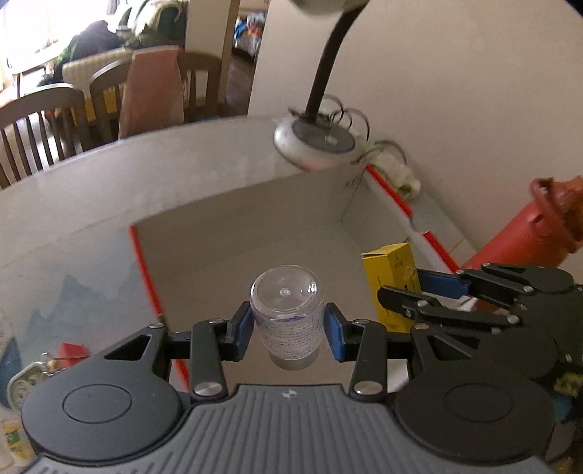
In this picture, how far from the camera is the desk lamp at [315, 140]?

17.7 inches

What's the distance from my viewpoint to the open red box at [233, 255]?

12.3 inches

Kindly provide the distance between the open red box at [233, 255] and the desk lamp at [315, 140].

10.2 inches

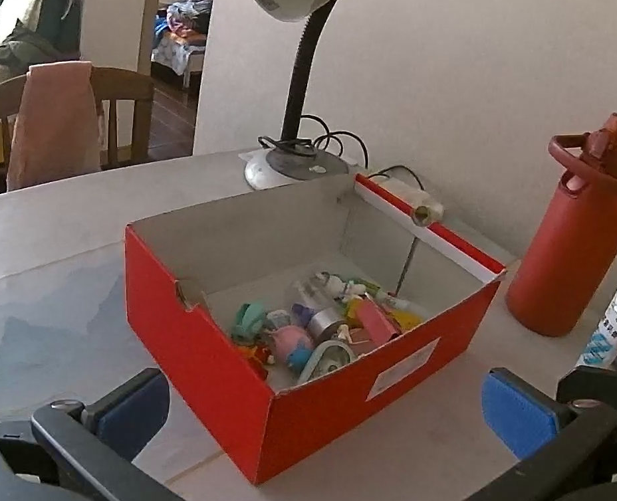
In this picture, how far from the camera is the spot at [209, 307]?

18.7 inches

What's the distance from my viewpoint to the red box at [213, 343]?

12.2 inches

Kindly provide the distance between the spot at [538, 29] and the red box at [213, 343].

24.8 inches

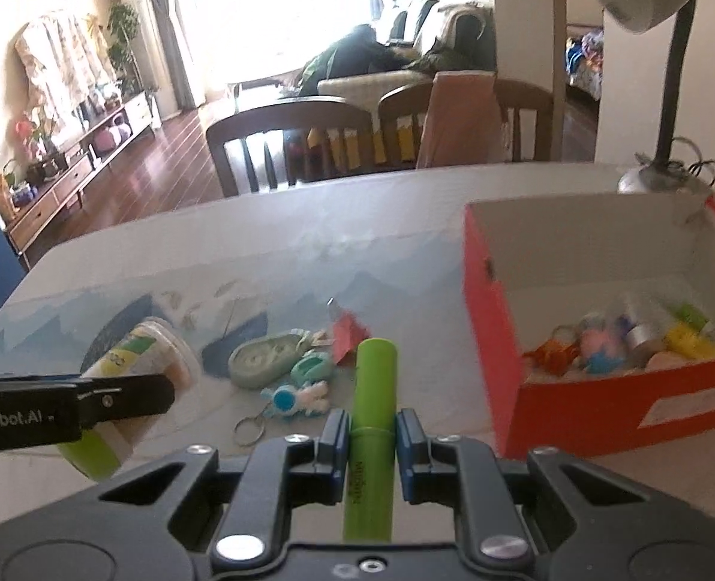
In this picture, how far from the camera is the red box at [624, 397]?

9.1 inches

What's the distance from my viewpoint to the spot at [564, 23]?

66.2 inches

Kindly provide the distance between the red box at [624, 397] and the green marker at [373, 416].

7.5 inches

